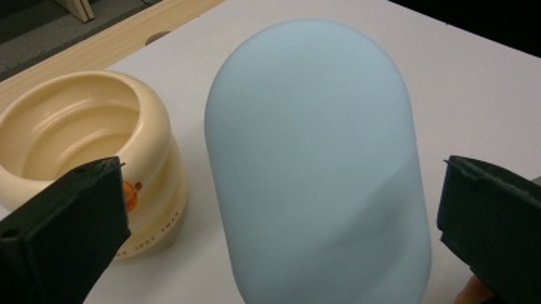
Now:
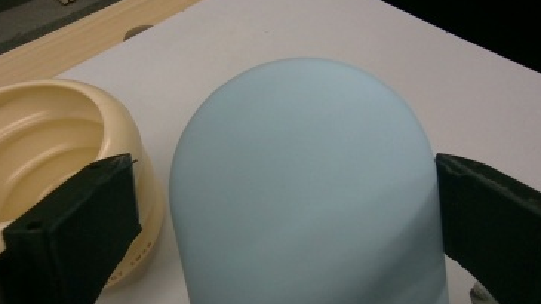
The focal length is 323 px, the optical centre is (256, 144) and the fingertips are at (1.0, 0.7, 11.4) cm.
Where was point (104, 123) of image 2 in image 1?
[140, 104]
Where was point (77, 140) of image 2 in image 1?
[113, 126]
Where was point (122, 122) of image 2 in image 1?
[155, 104]
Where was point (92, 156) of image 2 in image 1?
[126, 142]
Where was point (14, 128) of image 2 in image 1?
[63, 114]
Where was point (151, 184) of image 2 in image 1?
[177, 165]
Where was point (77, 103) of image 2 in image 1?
[115, 92]
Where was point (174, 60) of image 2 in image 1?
[191, 60]
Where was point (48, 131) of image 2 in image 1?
[89, 118]
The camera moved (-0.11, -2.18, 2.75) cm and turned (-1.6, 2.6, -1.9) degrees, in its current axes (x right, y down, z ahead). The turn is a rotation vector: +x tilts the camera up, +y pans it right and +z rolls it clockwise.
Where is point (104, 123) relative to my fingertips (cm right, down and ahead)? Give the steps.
In image 1: (140, 104)
Lens distortion: small
Without the rotation = (140, 104) rotated by (1.6, -2.6, 1.9) degrees = (124, 90)
Disparity in y = 90 - 123 = -33 px
Pixels from centre = 90 - 144 = -54 px
Depth = (focal length * move down - pixels from centre * move ahead) / disparity = (323 * (-2.18) - (-54) * 2.75) / (-33) = (-704.14 - (-148.5)) / (-33) = -555.64 / (-33) = 16.8 cm
Right of the camera = (x - centre x) * depth / focal length = (104 - 256) * 16.8 / 323 = -7.9 cm
Down from the camera = (y - centre y) * depth / focal length = (123 - 144) * 16.8 / 323 = -1.1 cm
Offset = (right, down, depth) - fingertips = (-7.9, -1.1, 16.8) - (1.0, 0.7, 11.4) = (-8.9, -1.8, 5.4) cm
Between the fingers? no
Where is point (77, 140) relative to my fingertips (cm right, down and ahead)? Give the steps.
In image 1: (113, 126)
Lens distortion: small
Without the rotation = (113, 126) rotated by (1.6, -2.6, 1.9) degrees = (96, 111)
Disparity in y = 111 - 140 = -29 px
Pixels from centre = 111 - 144 = -33 px
Depth = (focal length * move down - pixels from centre * move ahead) / disparity = (323 * (-2.18) - (-33) * 2.75) / (-29) = (-704.14 - (-90.75)) / (-29) = -613.39 / (-29) = 21.2 cm
Right of the camera = (x - centre x) * depth / focal length = (77 - 256) * 21.2 / 323 = -11.7 cm
Down from the camera = (y - centre y) * depth / focal length = (140 - 144) * 21.2 / 323 = -0.3 cm
Offset = (right, down, depth) - fingertips = (-11.7, -0.3, 21.2) - (1.0, 0.7, 11.4) = (-12.7, -1.0, 9.8) cm
Between the fingers? no
